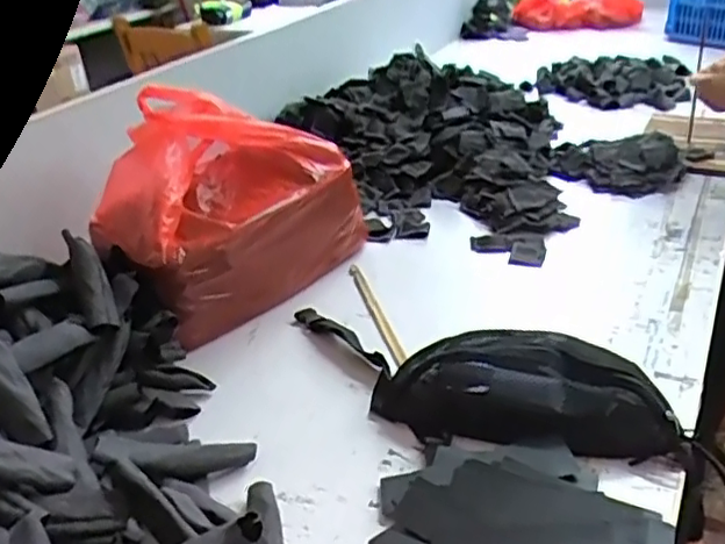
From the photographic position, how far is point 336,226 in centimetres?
100.7

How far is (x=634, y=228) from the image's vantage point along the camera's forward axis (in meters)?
1.095

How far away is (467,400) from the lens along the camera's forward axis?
704 millimetres

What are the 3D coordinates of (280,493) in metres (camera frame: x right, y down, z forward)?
(-0.078, 0.212, 0.661)

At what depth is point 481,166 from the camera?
1.164m

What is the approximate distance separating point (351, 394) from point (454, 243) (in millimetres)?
376

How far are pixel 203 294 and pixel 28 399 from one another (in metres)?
0.246

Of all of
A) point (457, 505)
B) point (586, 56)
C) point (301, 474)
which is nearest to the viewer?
point (457, 505)

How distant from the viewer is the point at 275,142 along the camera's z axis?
0.940 m

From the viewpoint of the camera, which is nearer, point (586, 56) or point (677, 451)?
point (677, 451)

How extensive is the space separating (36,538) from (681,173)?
1106 mm

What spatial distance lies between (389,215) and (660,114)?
0.678m

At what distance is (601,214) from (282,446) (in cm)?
71.1

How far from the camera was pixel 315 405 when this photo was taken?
2.564 ft

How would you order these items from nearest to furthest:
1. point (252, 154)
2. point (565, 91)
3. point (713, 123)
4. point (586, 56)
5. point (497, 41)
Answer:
point (252, 154)
point (713, 123)
point (565, 91)
point (586, 56)
point (497, 41)

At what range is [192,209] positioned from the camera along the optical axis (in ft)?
2.877

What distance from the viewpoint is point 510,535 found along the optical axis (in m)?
0.586

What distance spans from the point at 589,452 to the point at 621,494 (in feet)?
0.161

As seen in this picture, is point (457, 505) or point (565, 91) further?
point (565, 91)

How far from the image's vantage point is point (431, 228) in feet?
3.697

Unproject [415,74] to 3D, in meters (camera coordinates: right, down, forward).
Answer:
(0.105, -0.392, 1.375)

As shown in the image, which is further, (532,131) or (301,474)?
(532,131)

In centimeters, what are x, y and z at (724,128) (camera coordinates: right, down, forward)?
(65.0, -25.8, 124.1)
